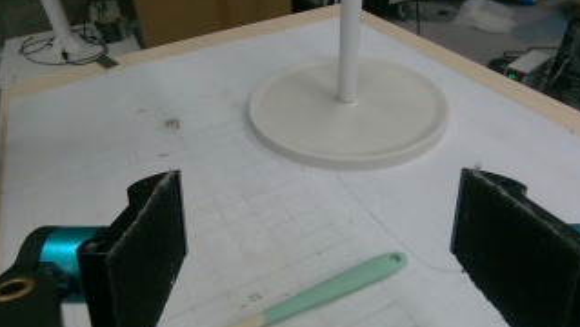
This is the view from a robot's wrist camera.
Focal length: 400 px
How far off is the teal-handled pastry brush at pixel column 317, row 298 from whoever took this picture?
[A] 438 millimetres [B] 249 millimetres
B
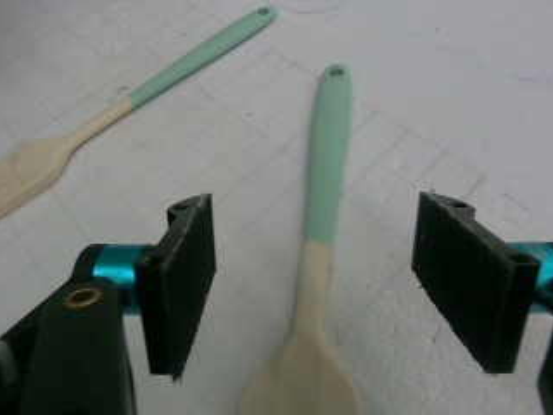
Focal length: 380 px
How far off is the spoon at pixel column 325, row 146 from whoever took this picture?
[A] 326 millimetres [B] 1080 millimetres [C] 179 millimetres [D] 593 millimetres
C
